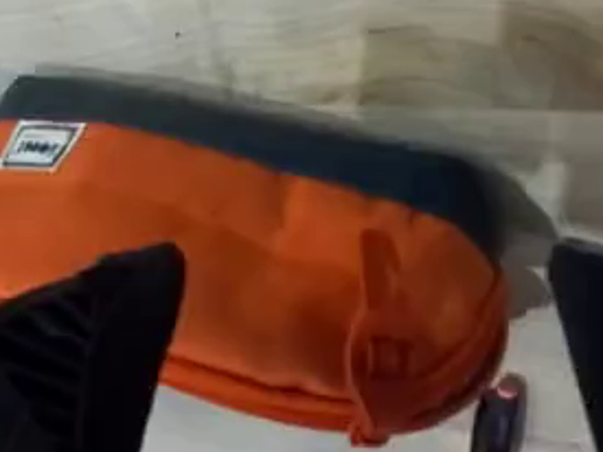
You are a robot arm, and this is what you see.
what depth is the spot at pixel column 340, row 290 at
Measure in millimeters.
227 millimeters
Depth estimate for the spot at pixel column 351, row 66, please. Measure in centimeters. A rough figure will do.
26 centimeters
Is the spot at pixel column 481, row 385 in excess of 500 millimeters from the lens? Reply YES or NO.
NO
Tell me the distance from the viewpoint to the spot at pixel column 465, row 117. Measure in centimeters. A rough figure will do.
25 centimeters
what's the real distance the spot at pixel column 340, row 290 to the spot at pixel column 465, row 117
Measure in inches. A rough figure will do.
3 inches
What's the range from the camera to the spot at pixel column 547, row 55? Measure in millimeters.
227 millimeters
